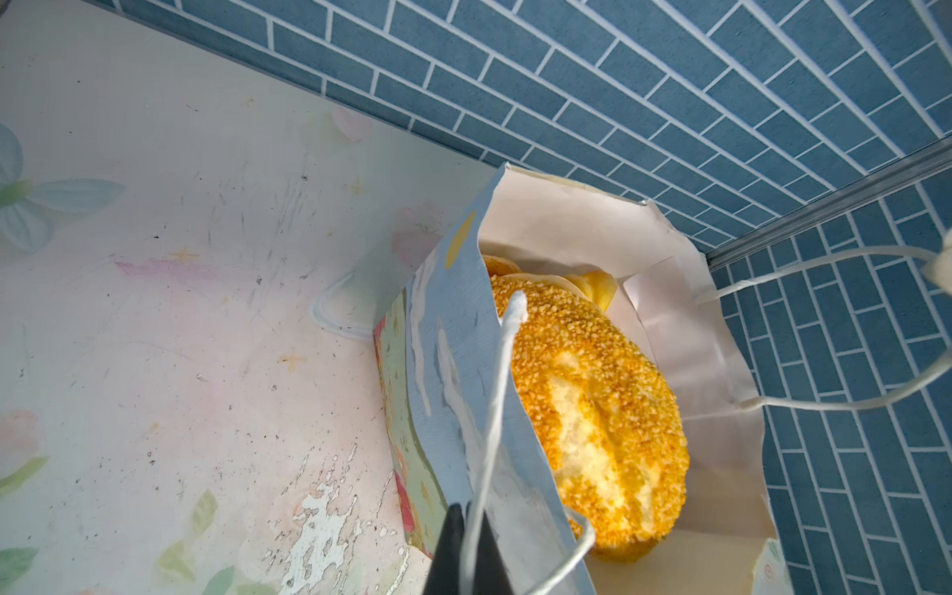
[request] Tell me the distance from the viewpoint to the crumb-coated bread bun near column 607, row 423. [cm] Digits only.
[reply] 15.9
